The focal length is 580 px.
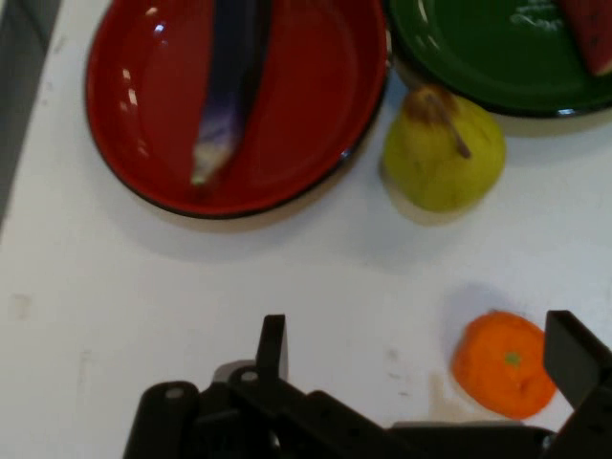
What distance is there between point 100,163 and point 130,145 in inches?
1.60

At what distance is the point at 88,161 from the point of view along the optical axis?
49.1 centimetres

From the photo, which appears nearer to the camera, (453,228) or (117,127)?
(453,228)

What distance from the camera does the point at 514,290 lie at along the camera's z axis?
0.385 metres

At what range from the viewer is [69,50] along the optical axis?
52.3 centimetres

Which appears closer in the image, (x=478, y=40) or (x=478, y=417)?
(x=478, y=417)

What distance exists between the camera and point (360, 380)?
396 mm

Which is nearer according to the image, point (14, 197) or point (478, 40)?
point (478, 40)

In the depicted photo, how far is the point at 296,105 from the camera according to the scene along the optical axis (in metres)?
0.450

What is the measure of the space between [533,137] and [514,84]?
4.0 centimetres

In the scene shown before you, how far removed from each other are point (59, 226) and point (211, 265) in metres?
0.142

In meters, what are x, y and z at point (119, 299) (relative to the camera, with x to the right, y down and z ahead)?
(-0.146, 0.055, 0.453)

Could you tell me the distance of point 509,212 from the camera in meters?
0.398

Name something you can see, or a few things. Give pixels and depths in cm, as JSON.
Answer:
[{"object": "orange", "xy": [504, 363], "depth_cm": 33.9}]

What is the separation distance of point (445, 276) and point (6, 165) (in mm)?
503

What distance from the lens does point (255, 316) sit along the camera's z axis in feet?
1.389

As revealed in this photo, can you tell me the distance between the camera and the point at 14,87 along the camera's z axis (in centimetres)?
69.9

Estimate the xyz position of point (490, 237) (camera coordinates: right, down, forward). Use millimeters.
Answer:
(125, 6, 397)
